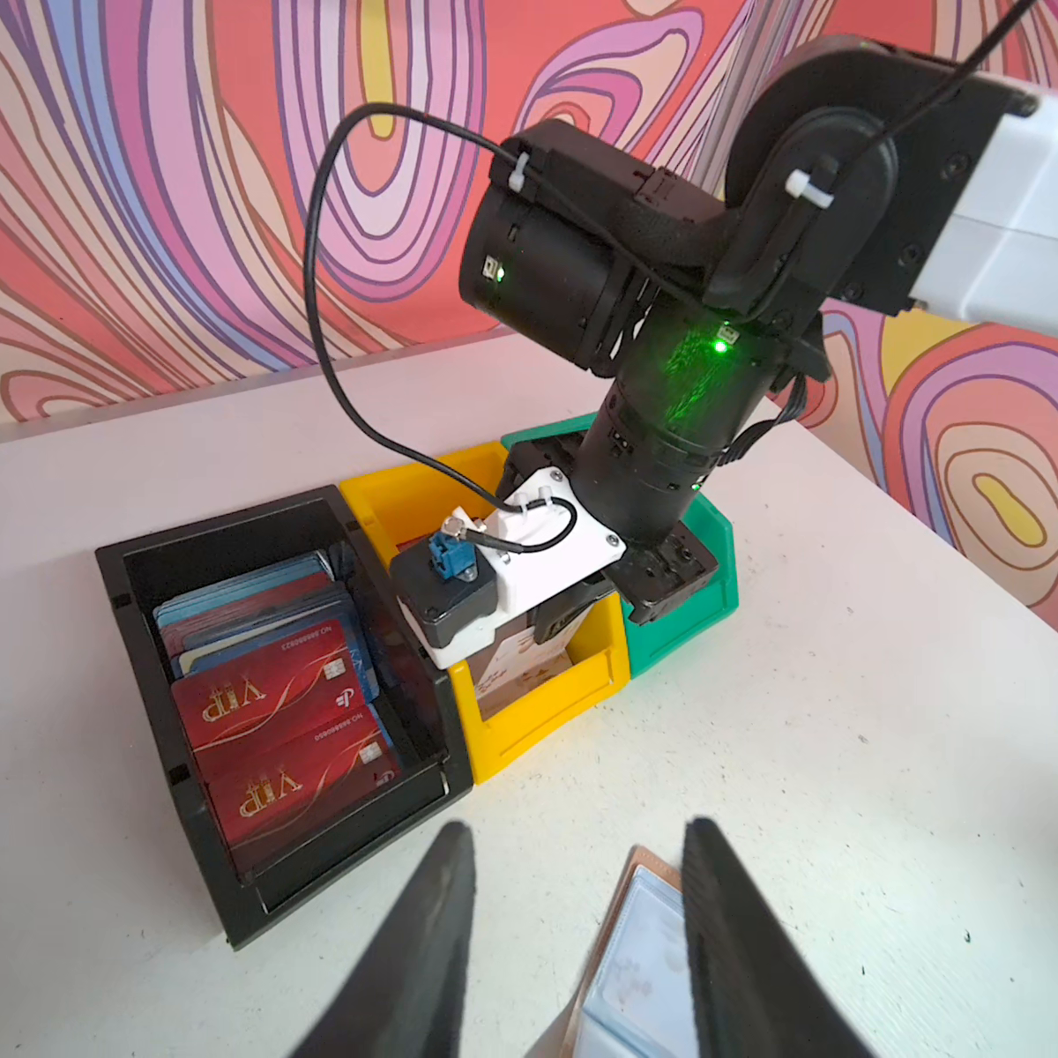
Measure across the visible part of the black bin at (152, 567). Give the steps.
Actual size ≈ 18.6 cm
Edges: (235, 512), (352, 865)
Size in the image = √((352 − 235)² + (865 − 512)²) = 372 px
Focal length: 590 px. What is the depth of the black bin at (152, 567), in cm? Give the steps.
Distance from the camera = focal length × actual size ÷ size in the image = 590 × 18.6 ÷ 372 = 29.5 cm
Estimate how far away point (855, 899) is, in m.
0.368
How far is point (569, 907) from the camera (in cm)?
32.0
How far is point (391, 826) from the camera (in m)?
0.293
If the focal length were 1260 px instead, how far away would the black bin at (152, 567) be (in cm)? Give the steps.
Distance from the camera = focal length × actual size ÷ size in the image = 1260 × 18.6 ÷ 372 = 63.0 cm
